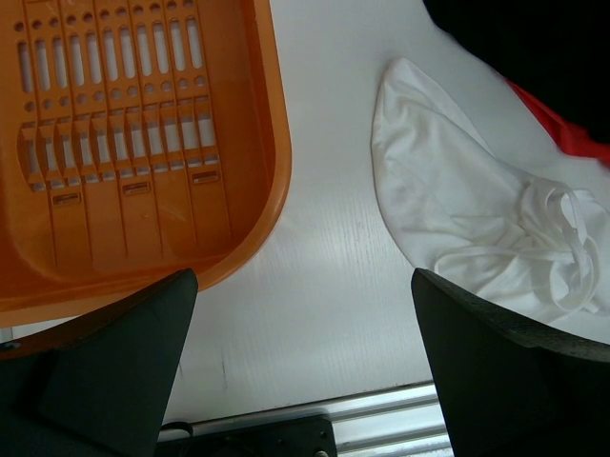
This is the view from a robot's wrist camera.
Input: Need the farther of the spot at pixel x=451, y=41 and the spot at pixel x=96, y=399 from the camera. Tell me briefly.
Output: The spot at pixel x=451, y=41, it's more distant.
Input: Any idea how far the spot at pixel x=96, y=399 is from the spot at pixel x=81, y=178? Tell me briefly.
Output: Around 12.5 inches.
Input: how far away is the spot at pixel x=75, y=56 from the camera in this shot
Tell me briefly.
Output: Around 13.7 inches.
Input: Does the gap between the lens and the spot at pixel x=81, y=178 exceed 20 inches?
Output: no
